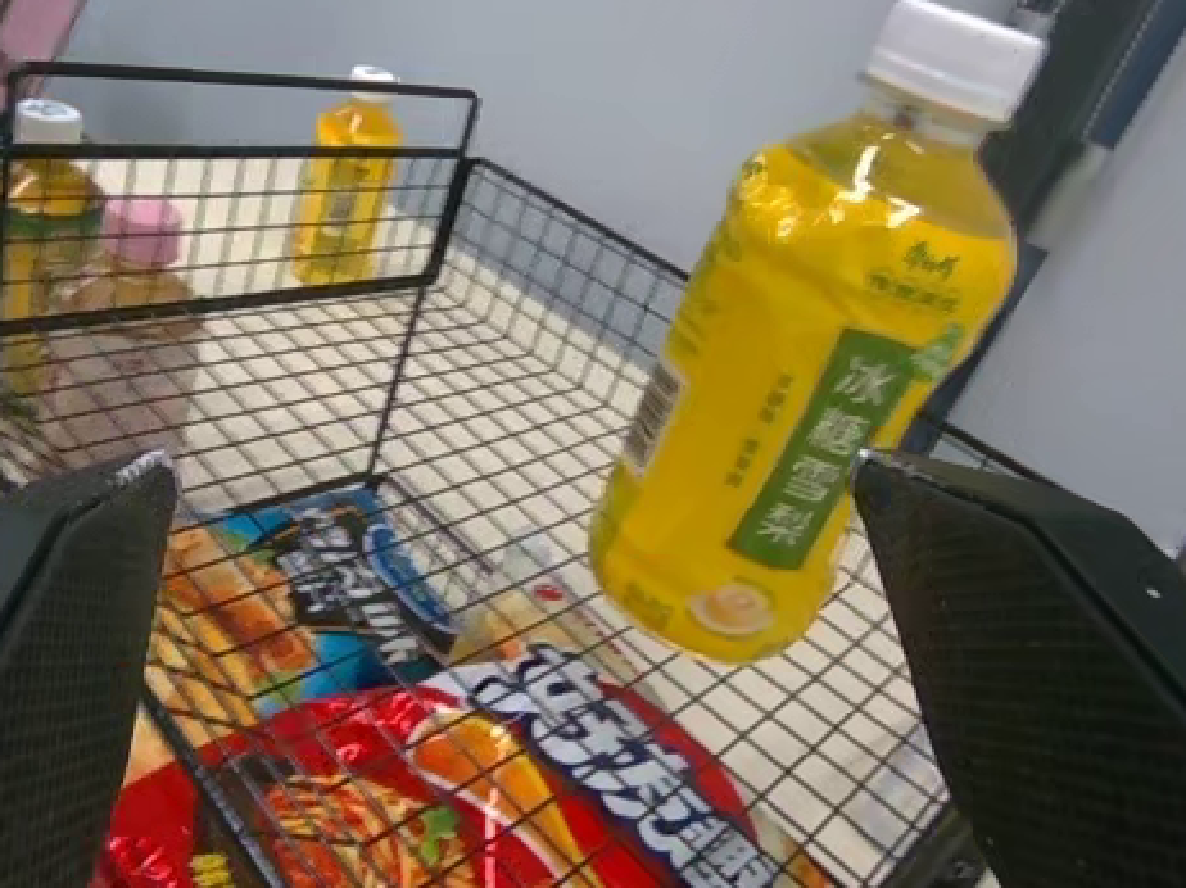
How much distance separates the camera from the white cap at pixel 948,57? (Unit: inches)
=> 7
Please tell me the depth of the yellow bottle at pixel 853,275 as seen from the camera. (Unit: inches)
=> 8
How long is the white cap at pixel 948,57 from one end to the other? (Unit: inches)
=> 1
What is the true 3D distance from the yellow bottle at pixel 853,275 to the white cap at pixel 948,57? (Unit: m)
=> 0.04
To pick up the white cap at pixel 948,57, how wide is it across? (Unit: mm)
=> 17
